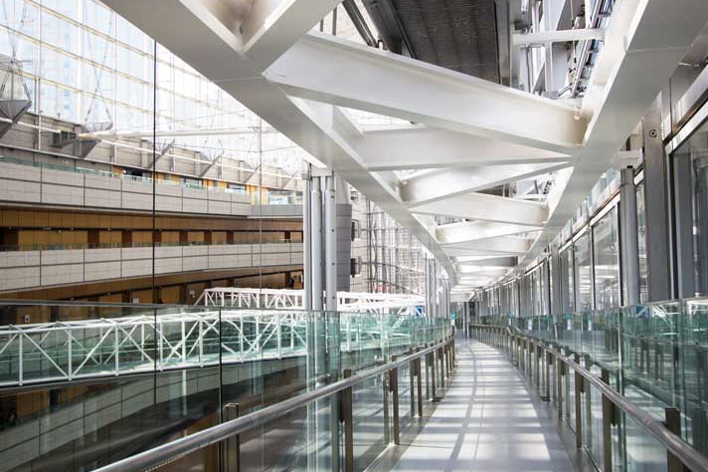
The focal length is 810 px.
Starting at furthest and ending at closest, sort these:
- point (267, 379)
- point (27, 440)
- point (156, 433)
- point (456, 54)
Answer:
point (456, 54), point (267, 379), point (156, 433), point (27, 440)

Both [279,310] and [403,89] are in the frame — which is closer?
[279,310]

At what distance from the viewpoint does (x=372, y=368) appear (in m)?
6.31

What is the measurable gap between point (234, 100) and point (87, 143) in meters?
2.80

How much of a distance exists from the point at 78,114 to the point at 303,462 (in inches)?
85.8

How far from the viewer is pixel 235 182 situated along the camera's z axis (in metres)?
7.38

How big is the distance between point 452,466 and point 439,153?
162 inches

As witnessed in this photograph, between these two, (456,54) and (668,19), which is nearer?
(668,19)

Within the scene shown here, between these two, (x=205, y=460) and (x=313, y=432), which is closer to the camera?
(x=205, y=460)

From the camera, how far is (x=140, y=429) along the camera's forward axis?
8.26 feet

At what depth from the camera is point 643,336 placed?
3858 millimetres

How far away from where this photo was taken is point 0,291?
336 centimetres

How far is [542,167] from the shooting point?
1030cm

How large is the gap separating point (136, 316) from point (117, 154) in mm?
2353

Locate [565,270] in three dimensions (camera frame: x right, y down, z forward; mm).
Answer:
(5514, 895, 21170)

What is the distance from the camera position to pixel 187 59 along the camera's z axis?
203 inches

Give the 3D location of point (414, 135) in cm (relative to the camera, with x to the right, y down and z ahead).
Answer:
(71, -117, 953)

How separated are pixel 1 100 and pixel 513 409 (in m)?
7.95

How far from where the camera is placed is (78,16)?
14.2 ft

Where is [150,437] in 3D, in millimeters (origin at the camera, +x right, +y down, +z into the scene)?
(-642, 636, 2579)

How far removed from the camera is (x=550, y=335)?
10.8 meters

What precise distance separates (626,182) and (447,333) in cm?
968

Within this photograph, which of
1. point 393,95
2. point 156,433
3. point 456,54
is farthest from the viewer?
point 456,54
